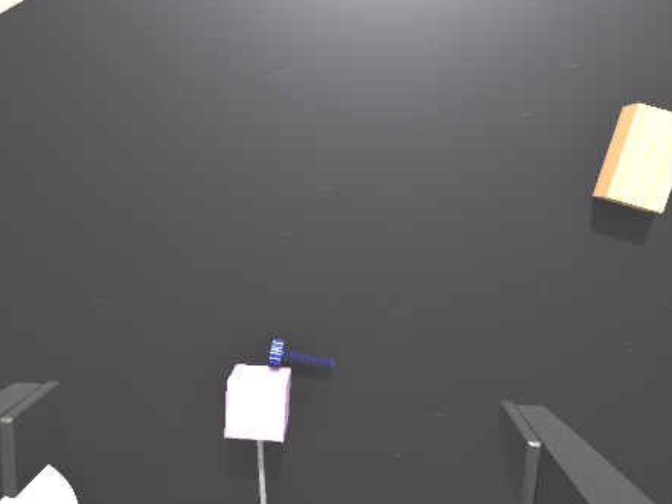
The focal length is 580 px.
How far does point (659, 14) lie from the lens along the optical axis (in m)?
0.381

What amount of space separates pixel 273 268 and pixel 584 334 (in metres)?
0.221

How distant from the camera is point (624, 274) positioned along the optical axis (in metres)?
0.402

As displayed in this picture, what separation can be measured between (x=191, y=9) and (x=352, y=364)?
26.4cm

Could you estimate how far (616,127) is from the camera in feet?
1.278

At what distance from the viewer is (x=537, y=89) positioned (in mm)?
388

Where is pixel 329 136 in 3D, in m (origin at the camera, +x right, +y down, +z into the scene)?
(-0.004, -0.078, 0.393)

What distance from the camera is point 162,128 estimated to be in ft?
1.290

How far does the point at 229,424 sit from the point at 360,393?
0.095 metres

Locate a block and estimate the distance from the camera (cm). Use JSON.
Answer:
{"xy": [258, 402], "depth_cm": 37.6}

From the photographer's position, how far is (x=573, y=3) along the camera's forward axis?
38.1 cm

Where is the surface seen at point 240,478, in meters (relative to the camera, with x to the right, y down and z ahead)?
(-0.070, 0.166, 0.424)

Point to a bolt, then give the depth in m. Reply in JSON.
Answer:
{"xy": [294, 357], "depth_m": 0.399}

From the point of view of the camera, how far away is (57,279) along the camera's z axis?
0.407 meters

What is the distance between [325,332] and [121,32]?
0.244m

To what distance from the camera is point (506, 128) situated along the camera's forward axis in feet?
1.283
